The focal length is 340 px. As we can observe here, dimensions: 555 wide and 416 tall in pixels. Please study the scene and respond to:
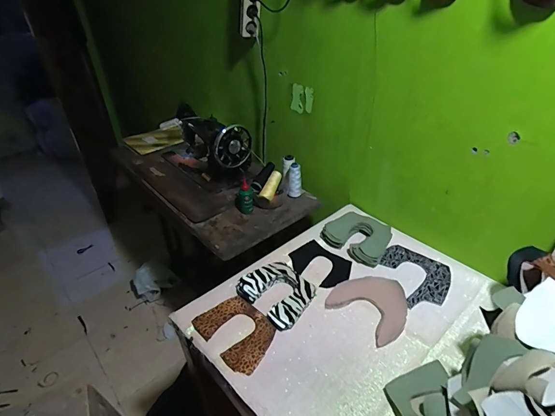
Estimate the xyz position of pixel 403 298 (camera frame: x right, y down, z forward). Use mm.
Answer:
(281, 202, 768)

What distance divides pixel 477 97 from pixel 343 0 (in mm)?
374

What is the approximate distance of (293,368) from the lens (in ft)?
2.134

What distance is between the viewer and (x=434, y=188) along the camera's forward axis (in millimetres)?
829

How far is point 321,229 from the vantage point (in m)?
0.949

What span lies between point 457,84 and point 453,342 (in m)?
0.516

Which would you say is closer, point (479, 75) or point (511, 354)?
point (511, 354)

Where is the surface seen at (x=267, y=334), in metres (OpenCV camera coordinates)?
(-0.020, 0.261, 0.710)

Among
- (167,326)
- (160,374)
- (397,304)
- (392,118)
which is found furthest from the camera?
(167,326)

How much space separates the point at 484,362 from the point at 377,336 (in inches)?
7.92

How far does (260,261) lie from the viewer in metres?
0.861

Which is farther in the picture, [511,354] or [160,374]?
[160,374]

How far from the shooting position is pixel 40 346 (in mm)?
1538

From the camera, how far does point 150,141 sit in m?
1.410

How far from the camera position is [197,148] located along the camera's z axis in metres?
1.319

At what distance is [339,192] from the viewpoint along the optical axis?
1.043 meters

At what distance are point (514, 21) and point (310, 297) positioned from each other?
2.085 feet

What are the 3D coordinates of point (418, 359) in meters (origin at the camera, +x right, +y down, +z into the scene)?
(0.266, 0.286, 0.653)

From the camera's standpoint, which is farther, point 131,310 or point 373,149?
point 131,310

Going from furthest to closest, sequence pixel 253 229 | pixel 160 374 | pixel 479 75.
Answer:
pixel 160 374, pixel 253 229, pixel 479 75

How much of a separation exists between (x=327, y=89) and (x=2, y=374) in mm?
1717

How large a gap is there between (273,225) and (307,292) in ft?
0.975

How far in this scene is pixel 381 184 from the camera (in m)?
0.950
